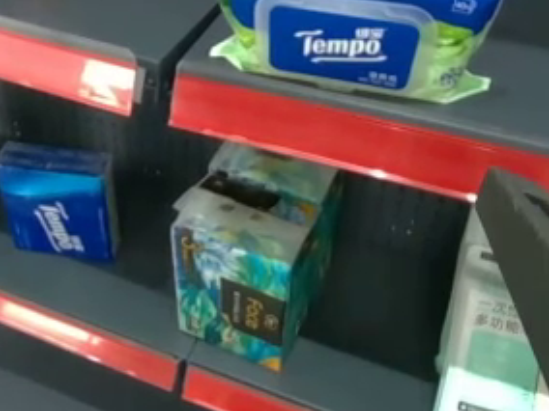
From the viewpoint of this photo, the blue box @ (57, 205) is 0.696 meters away.
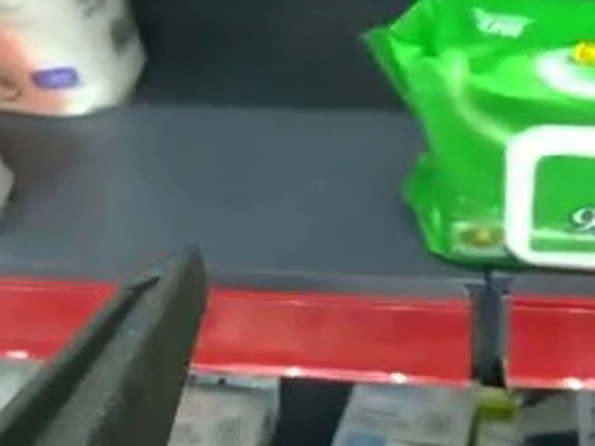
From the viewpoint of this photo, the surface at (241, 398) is 0.774 meters away.
